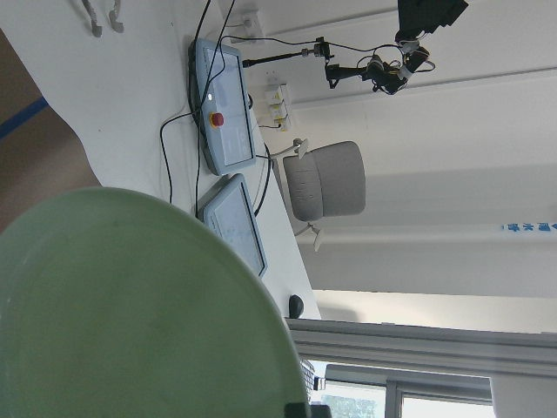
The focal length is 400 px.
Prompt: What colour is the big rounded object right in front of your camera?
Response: It is a pale green.

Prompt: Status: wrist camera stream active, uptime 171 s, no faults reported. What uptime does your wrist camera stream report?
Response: 171 s

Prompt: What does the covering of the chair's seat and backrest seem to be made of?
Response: It seems to be made of fabric.

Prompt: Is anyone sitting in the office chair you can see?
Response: No, the chair is empty.

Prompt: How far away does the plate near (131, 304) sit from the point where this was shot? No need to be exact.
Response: 0.20 m

